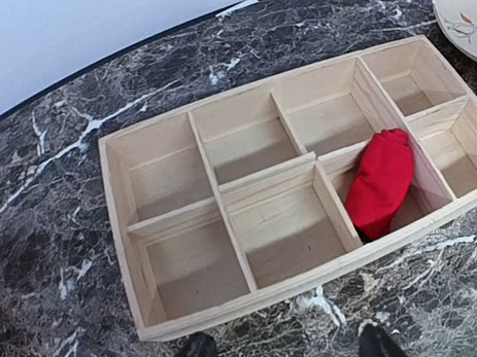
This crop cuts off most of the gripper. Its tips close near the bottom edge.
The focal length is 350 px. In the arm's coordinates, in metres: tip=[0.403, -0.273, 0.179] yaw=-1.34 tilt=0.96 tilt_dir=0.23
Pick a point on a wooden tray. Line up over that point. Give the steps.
Wooden tray: at (226, 187)
Where the gripper would land: (288, 347)
Error right in the picture ≈ -0.040 m
Error up in the picture ≈ 0.104 m
Picture right, in the arm's axes = (cos(yaw), sin(yaw)) = (cos(-1.34), sin(-1.34)) = (0.229, -0.973)
Picture up, in the arm's axes = (-sin(yaw), cos(yaw)) = (0.973, 0.229)
Move = error right × picture right + error up × picture up = -0.040 × (0.229, -0.973) + 0.104 × (0.973, 0.229) = (0.092, 0.063) m
New position = tip + move = (0.403, -0.273) + (0.092, 0.063) = (0.495, -0.210) m
Length of the move = √(0.092² + 0.063²) = 0.112 m
Lined up already (within 0.02 m)? 0.112 ≥ 0.02, so no
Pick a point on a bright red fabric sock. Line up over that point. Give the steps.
Bright red fabric sock: at (382, 182)
Where the gripper would land: (288, 347)
Error right in the picture ≈ 0.072 m
Error up in the picture ≈ 0.114 m
Picture right, in the arm's axes = (cos(yaw), sin(yaw)) = (cos(-1.34), sin(-1.34)) = (0.229, -0.973)
Picture up, in the arm's axes = (-sin(yaw), cos(yaw)) = (0.973, 0.229)
Move = error right × picture right + error up × picture up = 0.072 × (0.229, -0.973) + 0.114 × (0.973, 0.229) = (0.127, -0.044) m
New position = tip + move = (0.403, -0.273) + (0.127, -0.044) = (0.530, -0.317) m
Length of the move = √(0.127² + (-0.044)²) = 0.134 m
Lined up already (within 0.02 m)? 0.134 ≥ 0.02, so no
